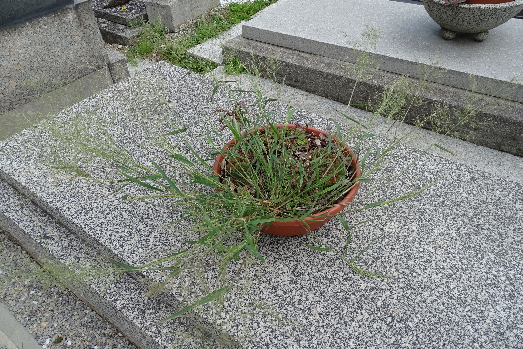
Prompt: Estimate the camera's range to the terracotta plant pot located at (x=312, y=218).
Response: 0.967 meters

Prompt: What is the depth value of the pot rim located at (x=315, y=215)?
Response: 0.952 meters

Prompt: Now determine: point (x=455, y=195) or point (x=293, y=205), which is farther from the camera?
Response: point (x=455, y=195)

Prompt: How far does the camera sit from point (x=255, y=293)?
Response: 0.986 meters

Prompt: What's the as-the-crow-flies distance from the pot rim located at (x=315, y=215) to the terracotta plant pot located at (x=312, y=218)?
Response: 0.017 meters

